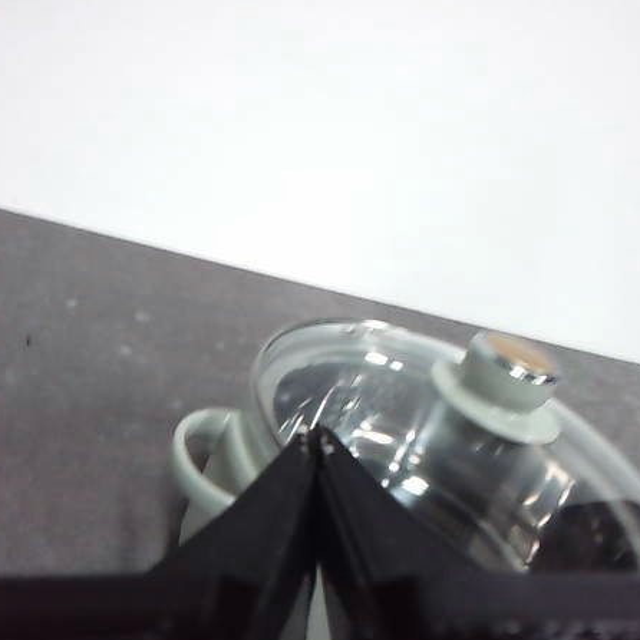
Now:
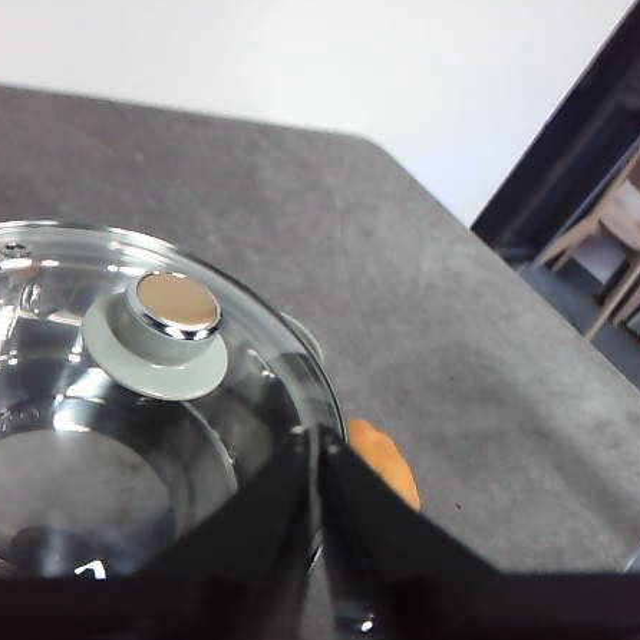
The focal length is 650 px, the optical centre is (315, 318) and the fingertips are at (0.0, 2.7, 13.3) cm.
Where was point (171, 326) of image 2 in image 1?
[515, 369]
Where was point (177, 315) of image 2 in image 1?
[521, 359]
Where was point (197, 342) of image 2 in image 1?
[535, 387]
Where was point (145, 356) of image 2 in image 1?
[489, 397]
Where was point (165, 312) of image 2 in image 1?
[511, 355]
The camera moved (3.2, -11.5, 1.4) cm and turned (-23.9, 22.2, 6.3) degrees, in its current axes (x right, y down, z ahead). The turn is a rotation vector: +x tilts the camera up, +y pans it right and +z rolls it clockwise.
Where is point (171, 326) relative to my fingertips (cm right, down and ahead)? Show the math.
Match in image 1: (515, 369)
Lens distortion: small
With the camera's turn undone = (515, 369) rotated by (23.9, -22.2, -6.3) degrees = (247, 81)
Disparity in y = 81 - 326 = -245 px
Pixels from centre = 81 - 318 = -237 px
Depth = (focal length · move down - pixels from centre · move ahead) / disparity = (650 · (-11.5) - (-237) · 1.4) / (-245) = (-7475 - (-331.8)) / (-245) = -7143.2 / (-245) = 29.2 cm
Right of the camera = (x - centre x) · depth / focal length = (171 - 315) · 29.2 / 650 = -6.5 cm
Down from the camera = (y - centre y) · depth / focal length = (326 - 318) · 29.2 / 650 = 0.4 cm
From the fingertips = (right, down, depth) - fingertips = (-6.5, 0.4, 29.2) - (0.0, 2.7, 13.3) = (-6.5, -2.3, 15.9) cm
Is that point where the fingertips would close? no
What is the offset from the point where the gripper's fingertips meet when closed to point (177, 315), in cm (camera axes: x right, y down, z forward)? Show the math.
Match in image 1: (521, 359)
Lens distortion: small
With the camera's turn undone = (521, 359) rotated by (23.9, -22.2, -6.3) degrees = (252, 69)
Disparity in y = 69 - 315 = -246 px
Pixels from centre = 69 - 318 = -249 px
Depth = (focal length · move down - pixels from centre · move ahead) / disparity = (650 · (-11.5) - (-249) · 1.4) / (-246) = (-7475 - (-348.6)) / (-246) = -7126.4 / (-246) = 29.0 cm
Right of the camera = (x - centre x) · depth / focal length = (177 - 315) · 29.0 / 650 = -6.2 cm
Down from the camera = (y - centre y) · depth / focal length = (315 - 318) · 29.0 / 650 = -0.1 cm
From the fingertips = (right, down, depth) - fingertips = (-6.2, -0.1, 29.0) - (0.0, 2.7, 13.3) = (-6.2, -2.8, 15.7) cm
Is that point where the fingertips would close? no
